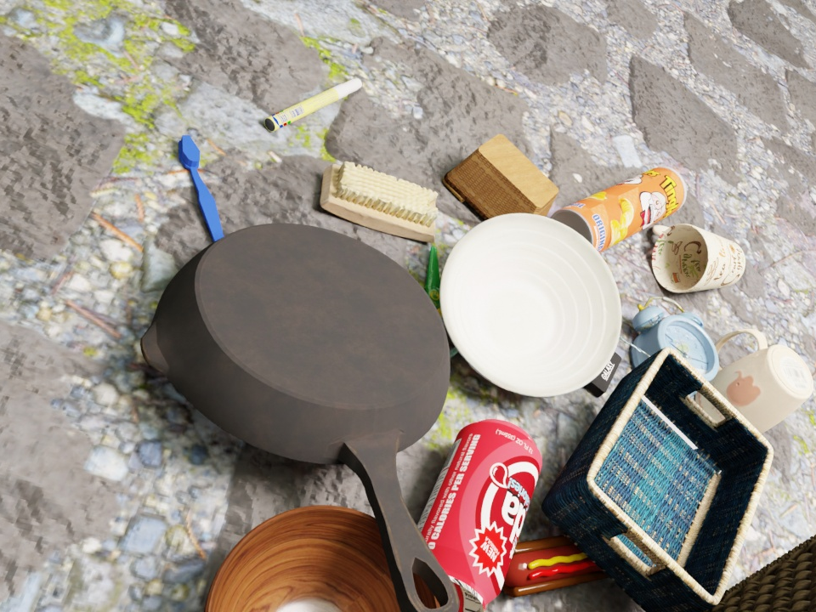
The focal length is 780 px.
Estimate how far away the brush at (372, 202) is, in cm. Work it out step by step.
Opposite edges: (322, 177), (437, 217)
Real size across the line of sight ≈ 11.7 cm
Size in pixels = sqrt((437 - 322)^2 + (217 - 177)^2) = 122 px
Depth = focal length * real size / size in pixels = 780 * 11.7 / 122 = 74.8 cm
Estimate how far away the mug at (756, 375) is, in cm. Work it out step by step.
Opposite edges: (721, 336), (795, 410)
Real size across the line of sight ≈ 11.3 cm
Size in pixels = sqrt((795 - 721)^2 + (410 - 336)^2) = 105 px
Depth = focal length * real size / size in pixels = 780 * 11.3 / 105 = 83.9 cm
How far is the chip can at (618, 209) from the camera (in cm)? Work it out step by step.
Opposite edges: (576, 231), (684, 183)
Real size across the line of sight ≈ 13.9 cm
Size in pixels = sqrt((684 - 576)^2 + (231 - 183)^2) = 118 px
Depth = focal length * real size / size in pixels = 780 * 13.9 / 118 = 91.9 cm
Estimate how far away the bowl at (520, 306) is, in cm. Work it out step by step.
Opposite edges: (528, 213), (528, 396)
Real size across the line of sight ≈ 17.3 cm
Size in pixels = 396 - 213 = 183 px
Depth = focal length * real size / size in pixels = 780 * 17.3 / 183 = 73.7 cm
